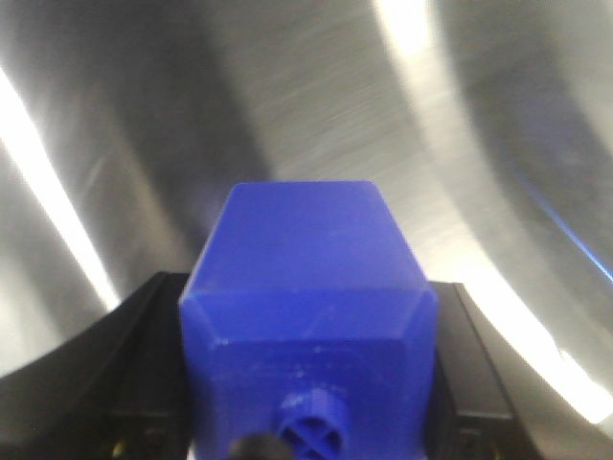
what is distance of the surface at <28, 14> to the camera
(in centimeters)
Roughly 18.2cm
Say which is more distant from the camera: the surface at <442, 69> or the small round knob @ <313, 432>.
The surface at <442, 69>
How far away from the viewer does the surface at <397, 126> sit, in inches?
Roughly 8.4in
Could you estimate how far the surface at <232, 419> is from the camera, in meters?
Roughly 0.082m
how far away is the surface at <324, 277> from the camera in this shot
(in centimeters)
Roughly 8.4cm
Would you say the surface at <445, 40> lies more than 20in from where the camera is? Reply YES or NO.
NO
